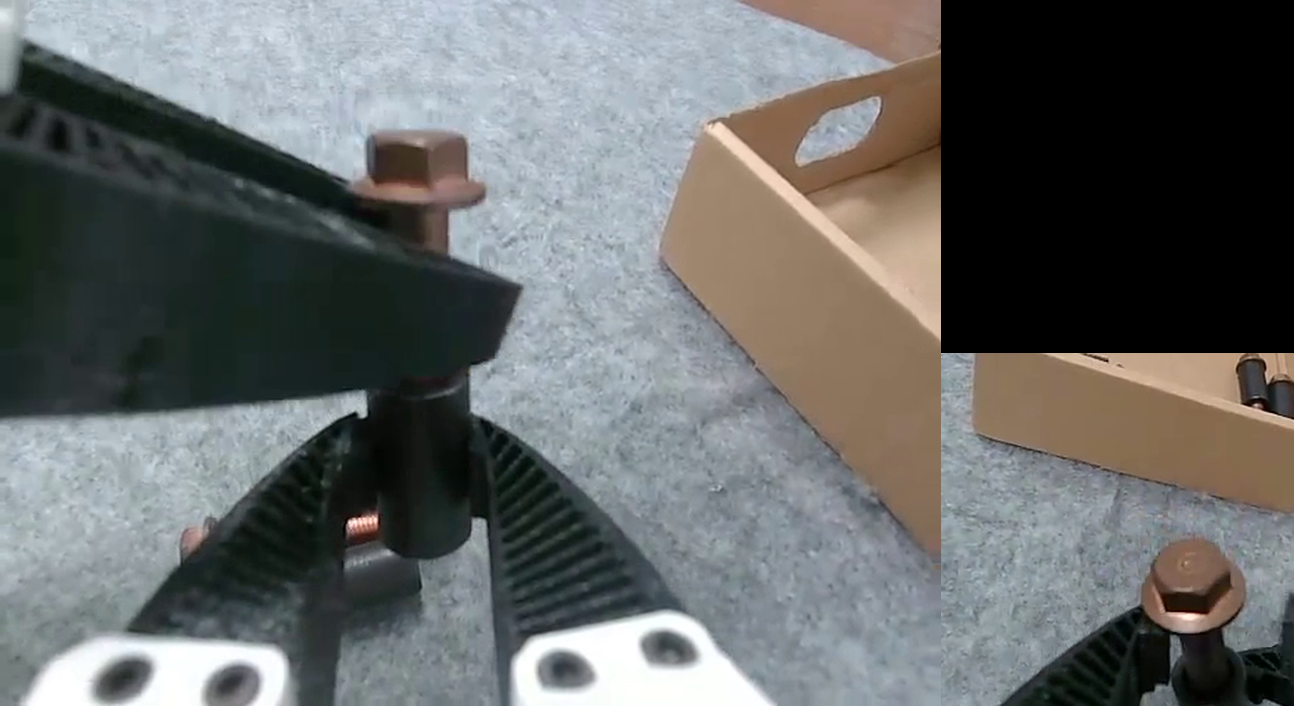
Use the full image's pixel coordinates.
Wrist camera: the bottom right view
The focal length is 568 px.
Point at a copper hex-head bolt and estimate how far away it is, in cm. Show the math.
Position in the image: (1194, 581)
Edges: (1170, 631), (1244, 584)
Apparent size = sqrt((1244 - 1170)**2 + (631 - 584)**2) = 88 px
Actual size ~ 1.8 cm
Depth = focal length * actual size / apparent size = 568 * 1.8 / 88 = 11.6 cm
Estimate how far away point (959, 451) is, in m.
0.28
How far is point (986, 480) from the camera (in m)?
0.28
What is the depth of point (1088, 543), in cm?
27.8
